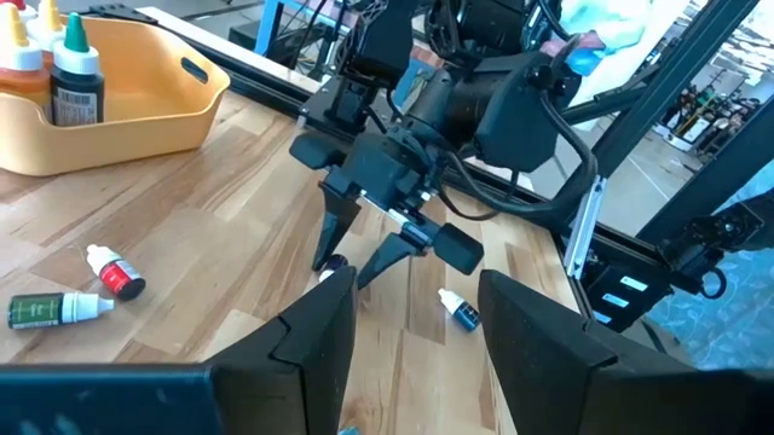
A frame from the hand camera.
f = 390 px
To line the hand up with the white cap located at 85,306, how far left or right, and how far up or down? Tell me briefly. About 198 mm to the left and 76 mm down.
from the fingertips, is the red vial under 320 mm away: Yes.
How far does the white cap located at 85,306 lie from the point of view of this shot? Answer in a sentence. That's 239 mm.
